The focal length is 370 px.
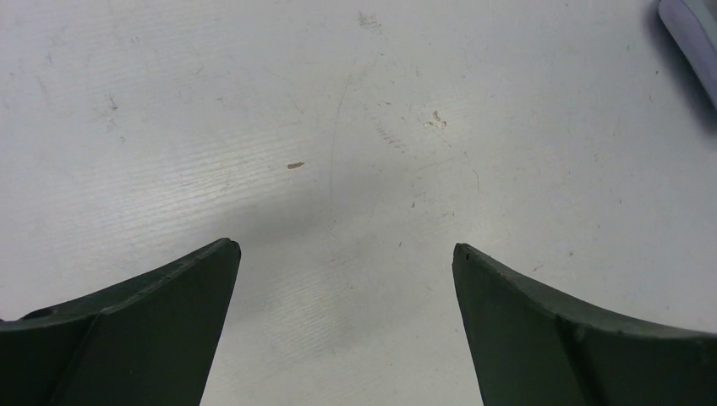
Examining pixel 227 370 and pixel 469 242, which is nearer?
pixel 227 370

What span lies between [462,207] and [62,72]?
30.4 cm

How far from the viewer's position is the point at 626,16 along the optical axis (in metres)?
0.37

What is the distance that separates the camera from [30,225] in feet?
0.74

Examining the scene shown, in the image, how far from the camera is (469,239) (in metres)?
0.32

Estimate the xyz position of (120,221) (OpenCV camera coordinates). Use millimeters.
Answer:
(-156, 9, 240)

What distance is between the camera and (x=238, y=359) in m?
0.26

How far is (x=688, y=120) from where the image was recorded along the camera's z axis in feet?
1.30

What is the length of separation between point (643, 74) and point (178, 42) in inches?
17.47

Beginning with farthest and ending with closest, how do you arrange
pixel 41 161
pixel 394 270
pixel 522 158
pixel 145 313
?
pixel 522 158
pixel 394 270
pixel 41 161
pixel 145 313

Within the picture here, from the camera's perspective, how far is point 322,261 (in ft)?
0.92

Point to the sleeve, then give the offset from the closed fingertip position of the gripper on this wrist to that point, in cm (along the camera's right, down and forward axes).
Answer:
[693, 38], offset (32.5, -17.7, 19.5)

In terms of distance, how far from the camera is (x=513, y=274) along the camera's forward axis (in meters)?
0.10

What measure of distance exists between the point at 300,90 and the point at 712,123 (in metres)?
0.46

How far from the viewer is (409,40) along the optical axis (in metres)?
0.30

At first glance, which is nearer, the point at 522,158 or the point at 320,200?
the point at 320,200

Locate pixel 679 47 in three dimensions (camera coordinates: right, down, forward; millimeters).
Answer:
(324, -160, 363)

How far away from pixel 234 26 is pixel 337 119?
0.323 feet
